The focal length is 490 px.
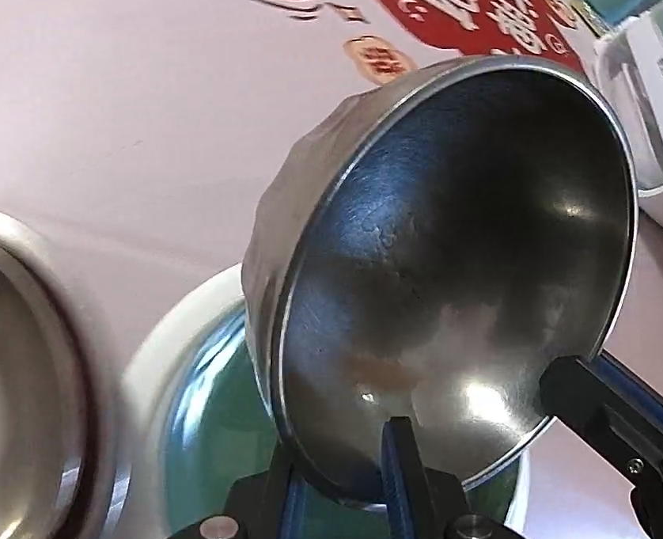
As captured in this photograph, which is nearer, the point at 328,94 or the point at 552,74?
the point at 552,74

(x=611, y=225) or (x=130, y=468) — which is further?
(x=130, y=468)

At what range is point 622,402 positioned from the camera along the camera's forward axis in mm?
120

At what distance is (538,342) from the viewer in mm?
144

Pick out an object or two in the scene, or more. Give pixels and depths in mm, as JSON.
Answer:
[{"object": "pink cloth", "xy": [24, 92], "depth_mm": 209}, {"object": "steel bowl", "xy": [449, 267], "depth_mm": 142}, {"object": "green plate", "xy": [196, 409], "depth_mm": 170}]

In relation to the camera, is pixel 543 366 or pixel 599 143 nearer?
pixel 599 143

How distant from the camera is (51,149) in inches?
8.21

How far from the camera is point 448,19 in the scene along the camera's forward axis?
1.293ft

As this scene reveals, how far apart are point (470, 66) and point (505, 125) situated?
1.52 inches

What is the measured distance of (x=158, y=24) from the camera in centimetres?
25.8

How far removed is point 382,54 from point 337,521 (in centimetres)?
30.5

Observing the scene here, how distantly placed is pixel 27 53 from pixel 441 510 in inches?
11.38

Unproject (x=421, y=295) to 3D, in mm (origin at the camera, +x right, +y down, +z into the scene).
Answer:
(26, 7, 141)

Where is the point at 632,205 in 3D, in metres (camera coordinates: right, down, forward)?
(0.085, -0.020, 0.119)

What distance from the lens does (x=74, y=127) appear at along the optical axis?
21.8cm

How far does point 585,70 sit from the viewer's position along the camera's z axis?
1.654 feet

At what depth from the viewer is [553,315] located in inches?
5.65

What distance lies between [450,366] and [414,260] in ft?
0.117
